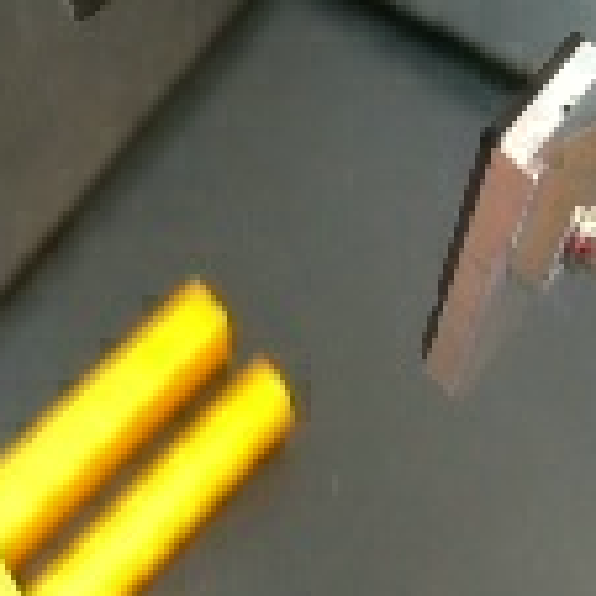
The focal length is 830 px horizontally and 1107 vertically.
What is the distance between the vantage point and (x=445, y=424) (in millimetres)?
228

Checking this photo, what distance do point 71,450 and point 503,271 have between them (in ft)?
0.395

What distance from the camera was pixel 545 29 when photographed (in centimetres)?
28.3

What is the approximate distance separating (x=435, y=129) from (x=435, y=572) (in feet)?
0.395

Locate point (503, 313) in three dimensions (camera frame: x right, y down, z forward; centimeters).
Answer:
(3.1, 0.2, 12.9)

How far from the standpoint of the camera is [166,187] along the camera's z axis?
0.264 meters

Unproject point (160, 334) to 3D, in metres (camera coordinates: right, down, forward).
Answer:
(-0.037, 0.007, 0.217)

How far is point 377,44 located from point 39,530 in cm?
17.8

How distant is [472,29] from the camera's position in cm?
29.1

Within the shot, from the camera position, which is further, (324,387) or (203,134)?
(203,134)

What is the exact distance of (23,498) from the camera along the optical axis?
0.194 meters

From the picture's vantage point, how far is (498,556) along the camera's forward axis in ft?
0.693

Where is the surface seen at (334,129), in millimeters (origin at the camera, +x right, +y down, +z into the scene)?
(12, -43, 281)

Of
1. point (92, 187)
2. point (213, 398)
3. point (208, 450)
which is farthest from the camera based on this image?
point (92, 187)

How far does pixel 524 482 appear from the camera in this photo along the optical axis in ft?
0.728

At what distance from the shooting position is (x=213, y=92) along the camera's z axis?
0.286 m

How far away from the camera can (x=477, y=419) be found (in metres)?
0.230

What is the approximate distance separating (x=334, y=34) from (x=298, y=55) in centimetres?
1.6

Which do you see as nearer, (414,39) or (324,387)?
(324,387)

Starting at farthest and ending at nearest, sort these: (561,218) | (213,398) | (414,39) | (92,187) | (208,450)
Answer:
(414,39), (92,187), (213,398), (208,450), (561,218)

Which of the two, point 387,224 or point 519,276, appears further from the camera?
point 387,224

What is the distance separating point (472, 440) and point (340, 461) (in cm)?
3.6

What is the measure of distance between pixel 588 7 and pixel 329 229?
102 millimetres
